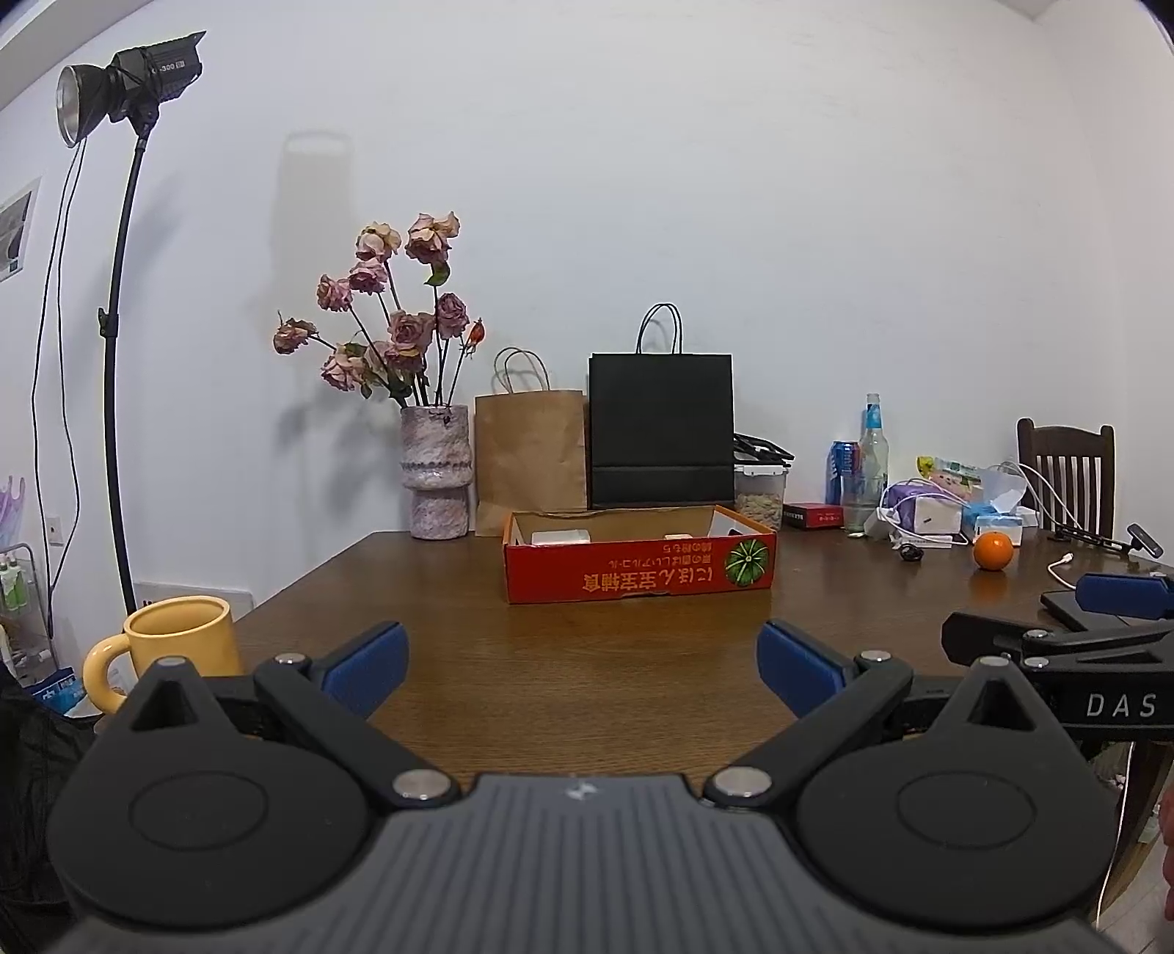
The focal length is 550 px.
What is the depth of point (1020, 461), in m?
1.005
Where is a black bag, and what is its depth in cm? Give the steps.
Position in the image: (662, 412)
Opposite edges: (589, 406), (732, 404)
Size in pixels = sqrt((732 - 589)**2 + (406 - 404)**2) = 143 px
Actual size ~ 25.8 cm
Depth = focal length * actual size / size in pixels = 550 * 25.8 / 143 = 99.2 cm
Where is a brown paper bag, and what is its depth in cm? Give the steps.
Position in the image: (527, 435)
Opposite edges: (475, 442), (584, 440)
Size in pixels = sqrt((584 - 475)**2 + (442 - 440)**2) = 109 px
Actual size ~ 21.1 cm
Depth = focal length * actual size / size in pixels = 550 * 21.1 / 109 = 106.5 cm
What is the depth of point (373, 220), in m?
1.005
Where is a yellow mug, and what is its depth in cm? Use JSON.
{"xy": [205, 634], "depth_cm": 32.1}
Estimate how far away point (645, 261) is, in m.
1.028
